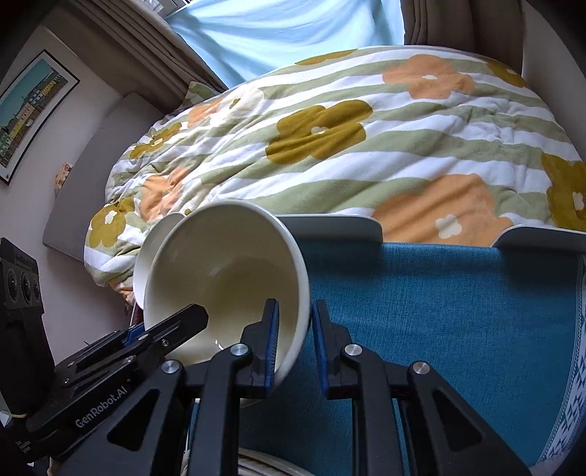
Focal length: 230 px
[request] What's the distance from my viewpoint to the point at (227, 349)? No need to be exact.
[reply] It's about 3 inches away.
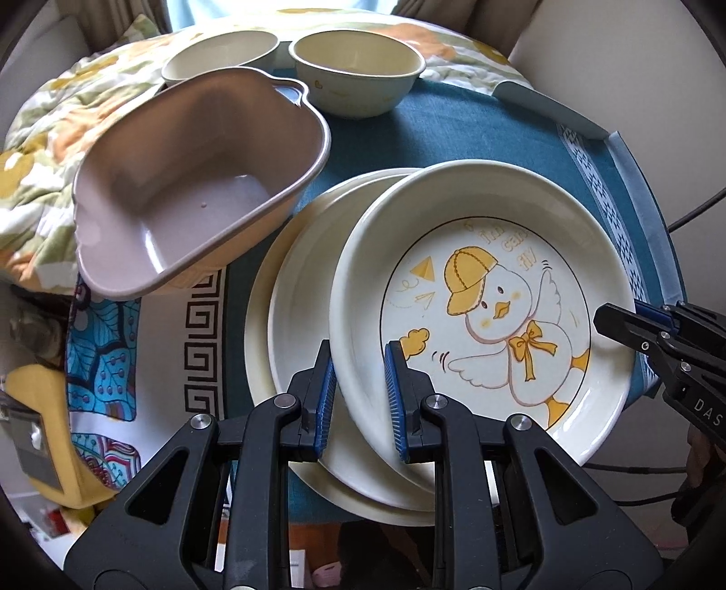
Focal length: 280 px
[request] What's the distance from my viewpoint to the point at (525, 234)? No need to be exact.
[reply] It's about 6 inches away.
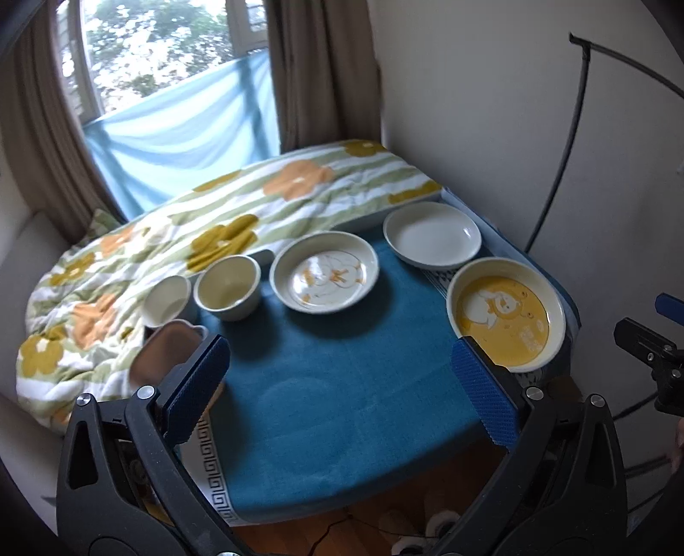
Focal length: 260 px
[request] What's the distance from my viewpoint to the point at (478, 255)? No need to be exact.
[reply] It's about 17 inches away.
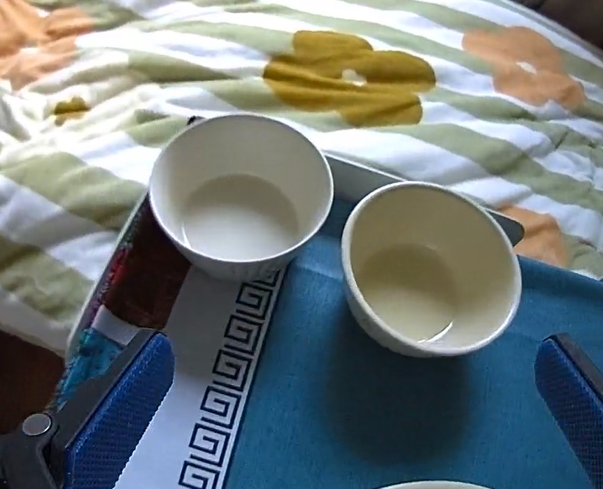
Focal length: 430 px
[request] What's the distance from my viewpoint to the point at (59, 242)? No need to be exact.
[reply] It's about 18 inches away.
